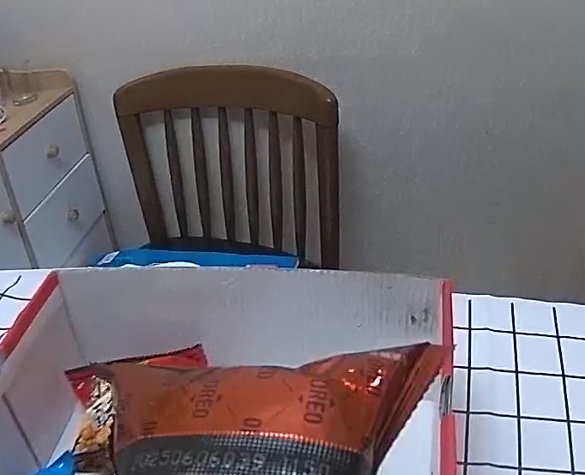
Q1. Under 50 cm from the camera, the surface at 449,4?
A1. No.

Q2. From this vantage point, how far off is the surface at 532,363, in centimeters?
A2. 46.6 cm.

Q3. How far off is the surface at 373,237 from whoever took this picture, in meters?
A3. 1.275 m.

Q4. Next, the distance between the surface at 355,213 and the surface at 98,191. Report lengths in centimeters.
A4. 52.2 cm.

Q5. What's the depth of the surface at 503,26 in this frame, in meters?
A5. 1.022 m.

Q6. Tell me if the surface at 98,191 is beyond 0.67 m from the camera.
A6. Yes.

